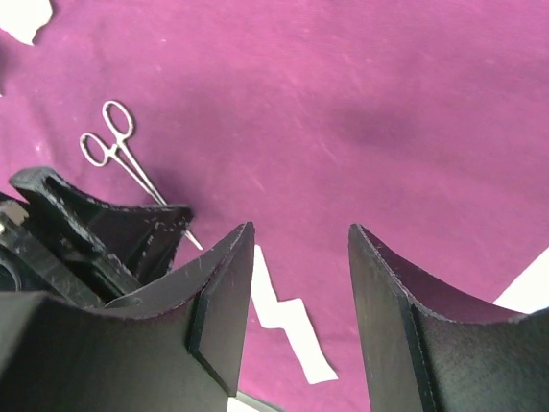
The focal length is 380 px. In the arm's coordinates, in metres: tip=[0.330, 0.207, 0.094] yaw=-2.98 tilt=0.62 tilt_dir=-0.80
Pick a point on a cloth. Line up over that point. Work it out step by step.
Cloth: at (410, 94)
Going straight down, the gripper lands at: (355, 170)
Gap right in the picture ≈ 0.028 m
Gap up in the picture ≈ 0.045 m
Picture right, in the arm's axes = (cos(yaw), sin(yaw)) = (cos(-2.98), sin(-2.98)) = (-0.987, -0.161)
Picture up, in the arm's axes = (-sin(yaw), cos(yaw)) = (0.161, -0.987)
Move = gap right * picture right + gap up * picture up = 0.028 * (-0.987, -0.161) + 0.045 * (0.161, -0.987) = (-0.020, -0.049) m
Target = tip + move = (0.330, 0.207) + (-0.020, -0.049) = (0.310, 0.158) m
Distance to move = sqrt((-0.020)^2 + (-0.049)^2) = 0.053 m
Lined up to begin with (within 0.02 m)? 0.053 >= 0.02, so no
